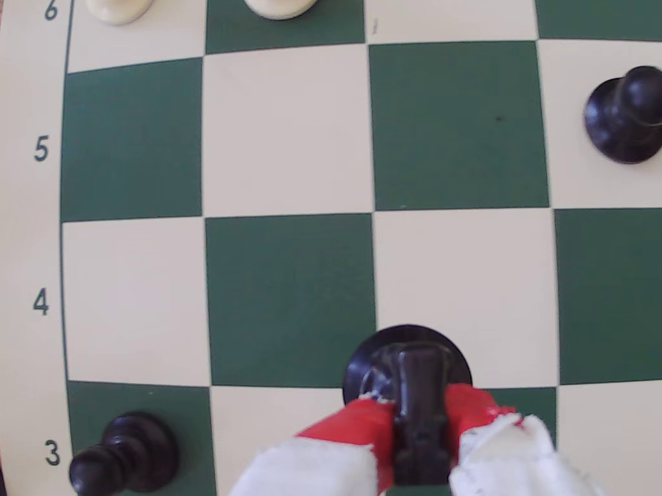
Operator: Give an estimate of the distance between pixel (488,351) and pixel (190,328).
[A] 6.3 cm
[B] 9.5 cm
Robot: [A]
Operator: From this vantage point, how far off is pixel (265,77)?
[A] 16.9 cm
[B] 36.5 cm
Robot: [A]
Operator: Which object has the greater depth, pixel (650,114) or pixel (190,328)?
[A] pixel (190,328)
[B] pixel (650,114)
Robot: [A]
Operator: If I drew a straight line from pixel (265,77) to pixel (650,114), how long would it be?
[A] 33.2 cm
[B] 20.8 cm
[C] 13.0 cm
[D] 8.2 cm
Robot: [D]
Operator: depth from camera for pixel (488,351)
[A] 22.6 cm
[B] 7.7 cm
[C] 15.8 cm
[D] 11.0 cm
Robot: [C]
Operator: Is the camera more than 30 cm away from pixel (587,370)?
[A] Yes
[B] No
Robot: [B]
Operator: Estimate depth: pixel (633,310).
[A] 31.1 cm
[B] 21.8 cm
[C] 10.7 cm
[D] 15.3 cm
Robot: [D]
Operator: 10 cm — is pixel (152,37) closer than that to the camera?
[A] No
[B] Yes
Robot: [A]
